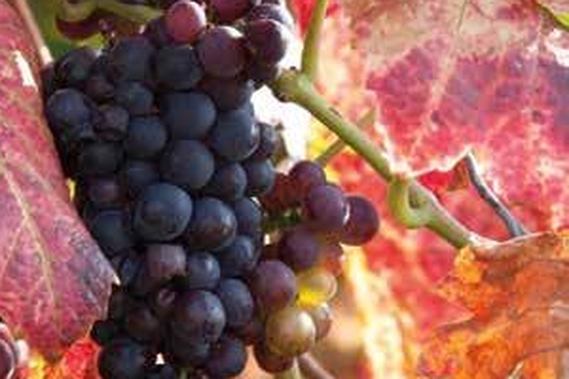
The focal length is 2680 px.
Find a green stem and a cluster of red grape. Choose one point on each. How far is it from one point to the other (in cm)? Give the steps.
Green stem: at (370, 154), depth ≈ 78.1 cm
Cluster of red grape: at (175, 184), depth ≈ 73.4 cm
Difference across the image ≈ 5.6 cm
Depth difference = 78.1 - 73.4 = 4.7 cm
Total distance = √(difference across the image² + depth difference²) = √(5.6² + 4.7²) = 7.3 cm
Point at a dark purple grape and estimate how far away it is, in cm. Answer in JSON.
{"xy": [188, 114], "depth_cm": 73.5}
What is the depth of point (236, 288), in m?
0.744
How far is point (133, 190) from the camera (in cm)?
73.7
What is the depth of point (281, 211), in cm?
78.8
